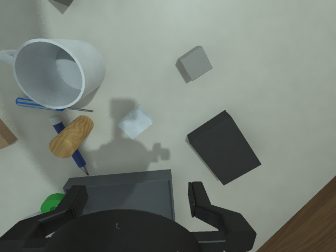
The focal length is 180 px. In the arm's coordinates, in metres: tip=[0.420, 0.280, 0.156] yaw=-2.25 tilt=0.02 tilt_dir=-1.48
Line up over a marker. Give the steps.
Marker: pixel (77, 154)
Going straight down, the gripper lands at: (150, 104)
Error right in the image ≈ -0.147 m
Error up in the image ≈ -0.096 m
Image right, in the arm's axes = (cos(yaw), sin(yaw)) = (cos(-2.25), sin(-2.25)) = (-0.628, -0.778)
Image up, in the arm's axes = (-sin(yaw), cos(yaw)) = (0.778, -0.628)
Move = error right × image right + error up × image up = -0.147 × (-0.628, -0.778) + (-0.096) × (0.778, -0.628) = (0.018, 0.175) m
Goal = tip + move = (0.420, 0.280) + (0.018, 0.175) = (0.438, 0.455) m
Distance to move = √(0.018² + 0.175²) = 0.176 m
Lined up before the move (within 0.02 m)? 0.176 ≥ 0.02, so no
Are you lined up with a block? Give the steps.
Block: pixel (136, 122)
Going straight down, the gripper lands at: (150, 104)
Error right in the image ≈ -0.025 m
Error up in the image ≈ -0.024 m
Image right, in the arm's axes = (cos(yaw), sin(yaw)) = (cos(-2.25), sin(-2.25)) = (-0.628, -0.778)
Image up, in the arm's axes = (-sin(yaw), cos(yaw)) = (0.778, -0.628)
Move = error right × image right + error up × image up = -0.025 × (-0.628, -0.778) + (-0.024) × (0.778, -0.628) = (-0.003, 0.035) m
Goal = tip + move = (0.420, 0.280) + (-0.003, 0.035) = (0.417, 0.315) m
Distance to move = √((-0.003)² + 0.035²) = 0.035 m
Lined up (within 0.02 m)? 0.035 ≥ 0.02, so no
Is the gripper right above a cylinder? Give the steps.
Cylinder: pixel (71, 137)
Going straight down, the gripper lands at: (150, 104)
Error right in the image ≈ -0.115 m
Error up in the image ≈ -0.023 m
Image right, in the arm's axes = (cos(yaw), sin(yaw)) = (cos(-2.25), sin(-2.25)) = (-0.628, -0.778)
Image up, in the arm's axes = (-sin(yaw), cos(yaw)) = (0.778, -0.628)
Move = error right × image right + error up × image up = -0.115 × (-0.628, -0.778) + (-0.023) × (0.778, -0.628) = (0.054, 0.104) m
Goal = tip + move = (0.420, 0.280) + (0.054, 0.104) = (0.474, 0.384) m
Distance to move = √(0.054² + 0.104²) = 0.117 m
Lined up (within 0.02 m)? 0.117 ≥ 0.02, so no
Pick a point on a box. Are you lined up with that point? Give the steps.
Box: pixel (223, 148)
Going straight down, the gripper lands at: (150, 104)
Error right in the image ≈ 0.136 m
Error up in the image ≈ -0.079 m
Image right, in the arm's axes = (cos(yaw), sin(yaw)) = (cos(-2.25), sin(-2.25)) = (-0.628, -0.778)
Image up, in the arm's axes = (-sin(yaw), cos(yaw)) = (0.778, -0.628)
Move = error right × image right + error up × image up = 0.136 × (-0.628, -0.778) + (-0.079) × (0.778, -0.628) = (-0.147, -0.056) m
Goal = tip + move = (0.420, 0.280) + (-0.147, -0.056) = (0.273, 0.224) m
Distance to move = √((-0.147)² + (-0.056)²) = 0.157 m
Lined up (within 0.02 m)? 0.157 ≥ 0.02, so no
